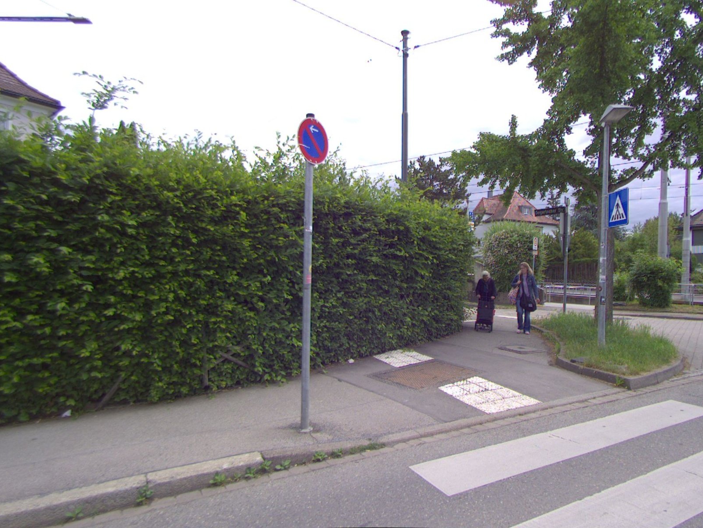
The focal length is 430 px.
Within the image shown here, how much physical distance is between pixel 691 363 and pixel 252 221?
24.8 feet

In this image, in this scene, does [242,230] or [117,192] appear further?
[242,230]

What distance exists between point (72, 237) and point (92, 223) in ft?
0.74

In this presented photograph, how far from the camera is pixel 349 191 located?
661cm

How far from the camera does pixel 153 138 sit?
19.2 ft

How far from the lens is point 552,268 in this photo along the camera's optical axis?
42.2m

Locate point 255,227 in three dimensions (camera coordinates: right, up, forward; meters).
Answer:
(-1.20, 0.44, 5.54)

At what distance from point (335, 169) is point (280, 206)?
1348mm

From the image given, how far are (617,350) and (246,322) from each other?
18.5 ft

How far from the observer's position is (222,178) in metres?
5.33

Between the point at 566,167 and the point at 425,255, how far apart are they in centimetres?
464

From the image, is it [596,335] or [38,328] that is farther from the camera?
[596,335]

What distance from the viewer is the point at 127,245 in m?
4.70

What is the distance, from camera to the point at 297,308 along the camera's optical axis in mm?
5847

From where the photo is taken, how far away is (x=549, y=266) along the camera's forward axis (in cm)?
4256

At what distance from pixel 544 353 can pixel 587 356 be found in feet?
4.27

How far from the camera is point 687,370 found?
6674mm

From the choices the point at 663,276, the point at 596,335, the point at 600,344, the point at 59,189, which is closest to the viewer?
the point at 59,189

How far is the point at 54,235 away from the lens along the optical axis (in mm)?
4428

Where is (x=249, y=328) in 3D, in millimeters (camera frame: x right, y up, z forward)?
(-1242, -765, 5401)

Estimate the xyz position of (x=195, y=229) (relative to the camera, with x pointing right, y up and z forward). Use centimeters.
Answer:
(-178, 38, 509)

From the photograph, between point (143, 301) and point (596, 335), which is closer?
point (143, 301)

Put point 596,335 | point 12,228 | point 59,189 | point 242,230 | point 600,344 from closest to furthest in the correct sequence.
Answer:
point 12,228 → point 59,189 → point 242,230 → point 600,344 → point 596,335
